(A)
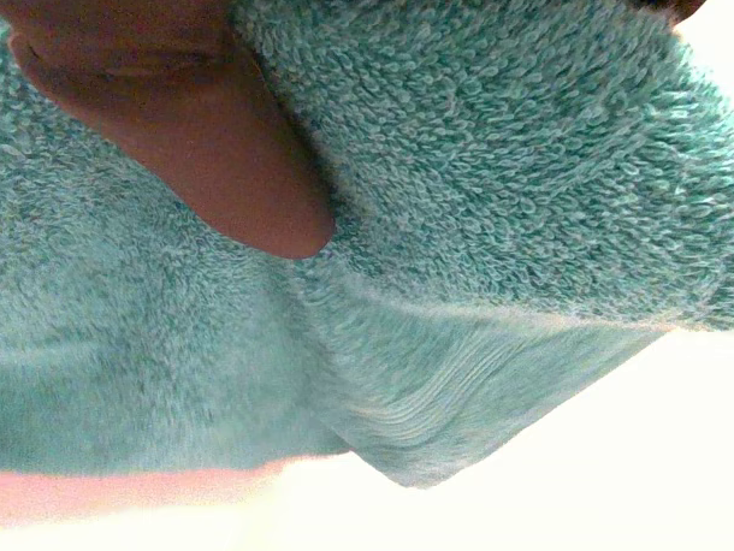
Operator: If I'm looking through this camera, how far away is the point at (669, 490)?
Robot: Somewhere near 0.493 m.
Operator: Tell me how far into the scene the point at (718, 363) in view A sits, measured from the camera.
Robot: The depth is 0.470 m.
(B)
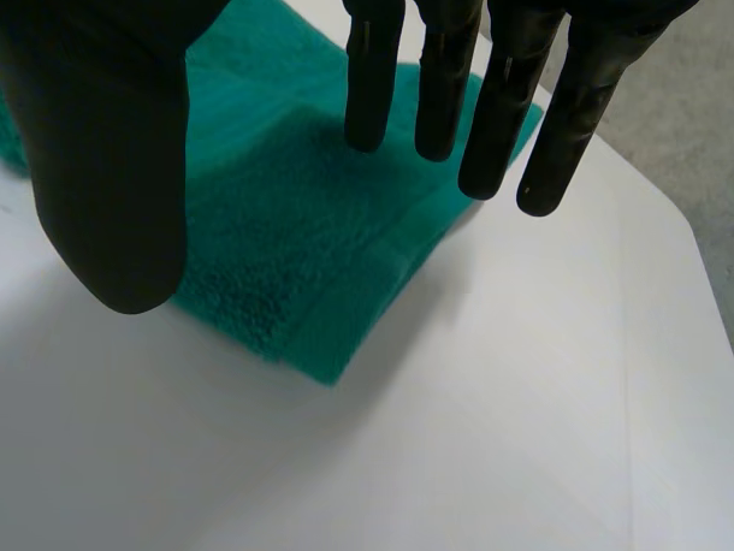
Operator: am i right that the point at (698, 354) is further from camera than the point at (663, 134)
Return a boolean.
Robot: false
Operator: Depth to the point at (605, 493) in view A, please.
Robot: It's roughly 0.522 m from the lens.
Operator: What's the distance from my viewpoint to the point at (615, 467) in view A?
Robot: It's roughly 0.518 m from the lens.
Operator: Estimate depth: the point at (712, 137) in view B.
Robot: I'd estimate 0.555 m.
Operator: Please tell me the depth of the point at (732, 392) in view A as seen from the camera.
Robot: Its depth is about 0.468 m.
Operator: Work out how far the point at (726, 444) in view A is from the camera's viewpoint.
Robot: I'd say 0.470 m.
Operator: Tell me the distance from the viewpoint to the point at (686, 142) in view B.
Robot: Roughly 0.567 m.
